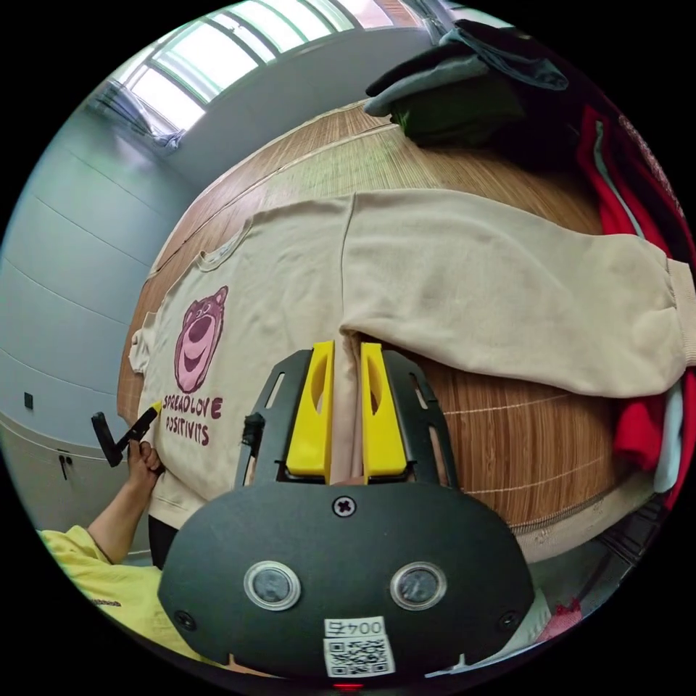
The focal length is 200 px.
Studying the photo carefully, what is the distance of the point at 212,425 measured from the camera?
0.220 meters

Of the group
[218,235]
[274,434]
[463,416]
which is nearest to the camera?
[274,434]

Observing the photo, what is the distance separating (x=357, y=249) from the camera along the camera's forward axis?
0.206 metres

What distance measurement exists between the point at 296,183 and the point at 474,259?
0.390 metres

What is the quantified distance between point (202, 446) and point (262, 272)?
0.858 feet

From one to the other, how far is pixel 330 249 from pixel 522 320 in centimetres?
21.0

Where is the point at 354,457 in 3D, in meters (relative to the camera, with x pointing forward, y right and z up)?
(0.141, 0.005, -0.079)

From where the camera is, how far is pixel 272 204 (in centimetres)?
33.2

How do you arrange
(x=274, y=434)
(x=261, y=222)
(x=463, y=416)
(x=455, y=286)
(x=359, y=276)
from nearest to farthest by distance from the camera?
(x=274, y=434) → (x=463, y=416) → (x=455, y=286) → (x=359, y=276) → (x=261, y=222)

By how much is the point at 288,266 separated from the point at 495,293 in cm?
23.5

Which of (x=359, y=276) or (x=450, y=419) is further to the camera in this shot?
(x=359, y=276)

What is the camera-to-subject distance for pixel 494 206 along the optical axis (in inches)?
6.13

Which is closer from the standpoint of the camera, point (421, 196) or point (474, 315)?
point (474, 315)

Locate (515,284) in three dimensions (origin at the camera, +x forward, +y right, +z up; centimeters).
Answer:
(12.9, 14.0, 5.7)

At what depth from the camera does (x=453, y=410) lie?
0.132 metres

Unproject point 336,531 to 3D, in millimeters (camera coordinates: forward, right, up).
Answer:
(39, -3, -45)

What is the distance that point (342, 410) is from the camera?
156 millimetres

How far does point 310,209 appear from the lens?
0.258 metres

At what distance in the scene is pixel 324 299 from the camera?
0.201m

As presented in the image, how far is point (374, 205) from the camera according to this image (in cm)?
21.7

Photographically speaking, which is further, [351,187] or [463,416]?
[351,187]

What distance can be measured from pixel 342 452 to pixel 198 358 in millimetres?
281

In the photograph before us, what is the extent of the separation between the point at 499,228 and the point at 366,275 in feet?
0.492
